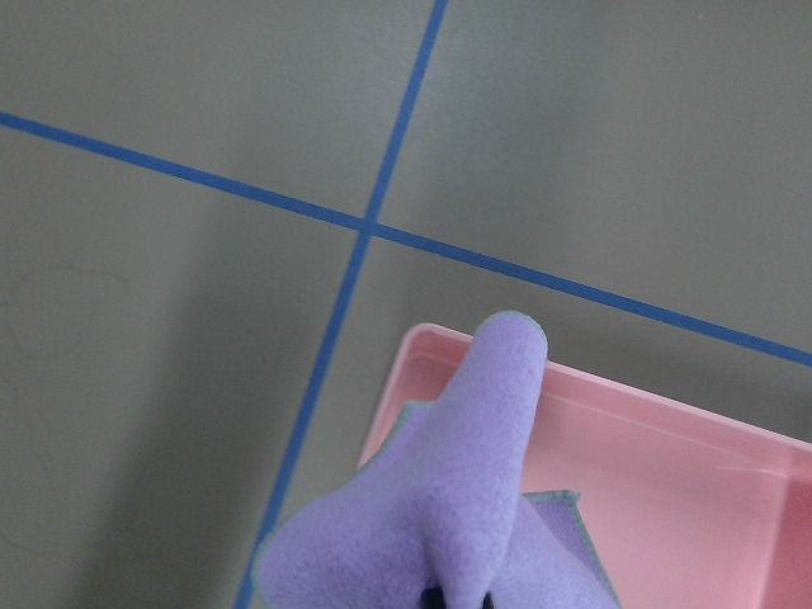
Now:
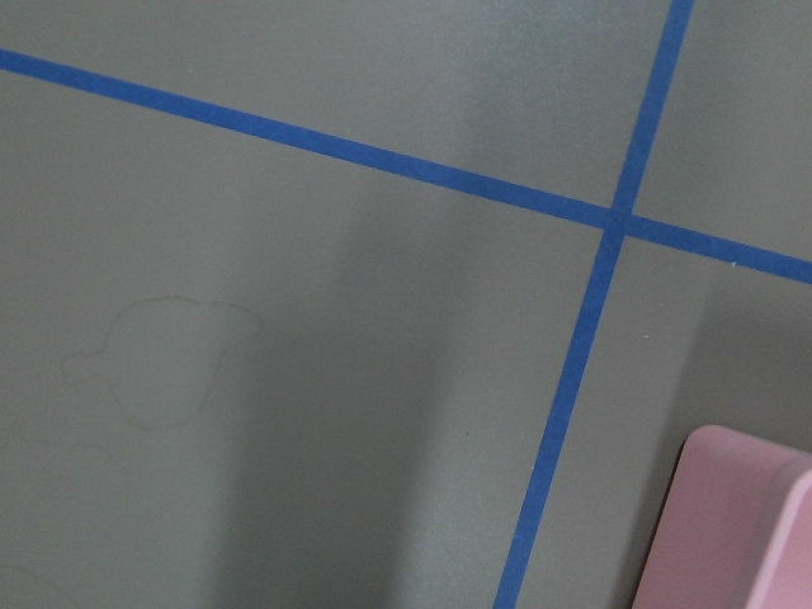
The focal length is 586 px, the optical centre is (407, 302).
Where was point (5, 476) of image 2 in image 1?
out of view
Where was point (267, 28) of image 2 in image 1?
[174, 112]
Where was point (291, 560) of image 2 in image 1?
[171, 467]
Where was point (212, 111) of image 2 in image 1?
[133, 161]
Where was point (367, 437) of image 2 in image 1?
[230, 377]
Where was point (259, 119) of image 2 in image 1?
[165, 168]
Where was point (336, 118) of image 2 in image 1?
[218, 168]
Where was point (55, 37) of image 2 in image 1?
[26, 111]
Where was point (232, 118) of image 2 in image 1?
[147, 166]
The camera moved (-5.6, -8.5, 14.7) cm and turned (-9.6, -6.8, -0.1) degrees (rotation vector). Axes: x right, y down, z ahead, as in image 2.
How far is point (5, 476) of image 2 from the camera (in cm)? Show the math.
In image 1: out of view, so can't triangulate
Depth by eye ≈ 30.3 cm
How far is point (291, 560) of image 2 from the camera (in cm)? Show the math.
In image 1: (171, 467)
Lens distortion: small
With the camera's turn undone = (171, 467) rotated by (9.6, 6.8, 0.1) degrees = (254, 360)
Parallax in y = 360 − 560 = -200 px
Pixels from centre = 360 − 302 = 58 px
Depth = (focal length × move down − pixels from centre × move ahead) ÷ parallax = (586 × (-8.5) − 58 × 14.7) ÷ (-200) = (-4981 − 852.6) ÷ (-200) = -5833.6 ÷ (-200) = 29.2 cm
